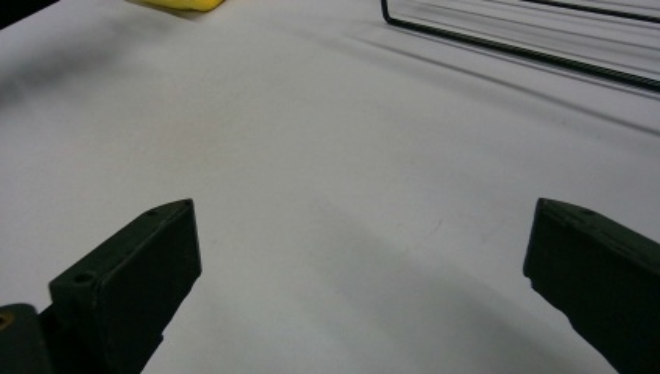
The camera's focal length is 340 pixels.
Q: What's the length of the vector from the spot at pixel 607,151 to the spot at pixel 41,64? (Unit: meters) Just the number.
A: 0.495
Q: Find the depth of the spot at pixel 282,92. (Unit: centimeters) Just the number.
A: 22.9
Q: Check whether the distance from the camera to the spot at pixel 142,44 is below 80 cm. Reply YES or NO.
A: YES
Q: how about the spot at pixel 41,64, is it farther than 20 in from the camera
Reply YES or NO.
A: NO
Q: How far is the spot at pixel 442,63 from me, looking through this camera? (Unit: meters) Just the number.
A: 0.209
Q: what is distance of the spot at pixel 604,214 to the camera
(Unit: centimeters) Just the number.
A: 13.3
